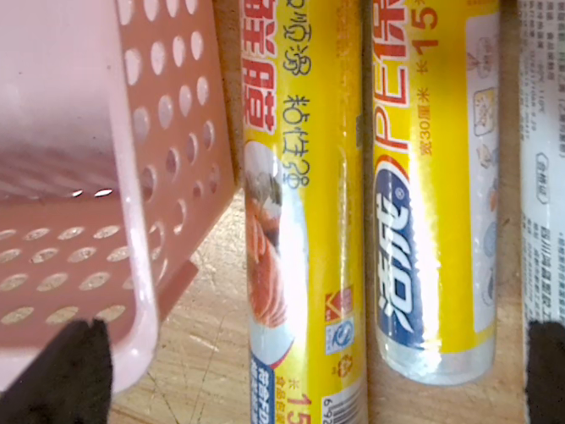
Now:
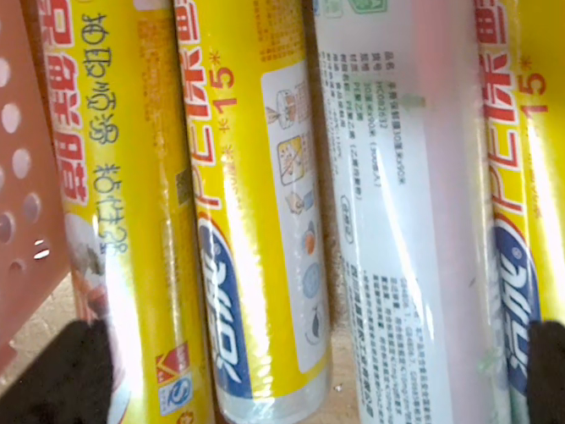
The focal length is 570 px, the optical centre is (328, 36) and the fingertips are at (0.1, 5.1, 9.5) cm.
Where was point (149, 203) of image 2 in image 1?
[329, 141]
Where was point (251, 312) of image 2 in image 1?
[429, 263]
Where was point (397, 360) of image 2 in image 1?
out of view
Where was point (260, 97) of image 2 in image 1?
[463, 42]
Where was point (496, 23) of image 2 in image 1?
out of view
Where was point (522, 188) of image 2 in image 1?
out of view
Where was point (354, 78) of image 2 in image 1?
out of view
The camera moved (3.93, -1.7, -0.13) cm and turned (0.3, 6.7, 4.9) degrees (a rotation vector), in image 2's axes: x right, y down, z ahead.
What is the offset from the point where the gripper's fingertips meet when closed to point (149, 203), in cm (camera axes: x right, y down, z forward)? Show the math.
In image 1: (329, 141)
Lens distortion: small
With the camera's turn undone = (329, 141) rotated by (-0.3, -6.7, -4.9) degrees = (271, 147)
Parallax in x = 271 − 149 = 122 px
Pixels from centre = 271 − 328 = -57 px
Depth = (focal length × move right − pixels from centre × move ahead) ÷ parallax = (570 × 3.93 − (-57) × (-0.13)) ÷ 122 = (2240.1 − 7.41) ÷ 122 = 2232.69 ÷ 122 = 18.3 cm
Right of the camera ≈ -5.8 cm
Down from the camera ≈ 5.0 cm
Offset = (right, down, depth) − fingertips = (-5.8, 5.0, 18.3) − (0.1, 5.1, 9.5) = (-5.9, -0.1, 8.8) cm
Would the fingertips close on that exact spot? no
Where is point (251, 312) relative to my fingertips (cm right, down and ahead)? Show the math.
In image 1: (429, 263)
Lens distortion: small
With the camera's turn undone = (429, 263) rotated by (-0.3, -6.7, -4.9) degrees = (380, 256)
Parallax in x = 380 − 251 = 129 px
Pixels from centre = 380 − 328 = 52 px
Depth = (focal length × move right − pixels from centre × move ahead) ÷ parallax = (570 × 3.93 − 52 × (-0.13)) ÷ 129 = (2240.1 − (-6.76)) ÷ 129 = 2246.86 ÷ 129 = 17.4 cm
Right of the camera ≈ -2.3 cm
Down from the camera ≈ 7.9 cm
Offset = (right, down, depth) − fingertips = (-2.3, 7.9, 17.4) − (0.1, 5.1, 9.5) = (-2.4, 2.8, 7.9) cm
Would the fingertips close on that exact spot? no
